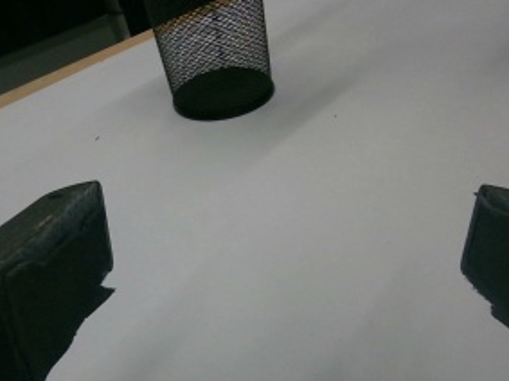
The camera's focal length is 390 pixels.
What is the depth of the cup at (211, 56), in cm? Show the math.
Actual size ≈ 7.9 cm
Endpoints: (161, 63), (267, 49)
Size in the image = √((267 − 161)² + (63 − 49)²) = 107 px
Depth = focal length × actual size / size in the image = 390 × 7.9 / 107 = 28.8 cm
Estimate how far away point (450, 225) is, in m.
0.187
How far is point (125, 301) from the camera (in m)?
0.179
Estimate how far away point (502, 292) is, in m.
0.080
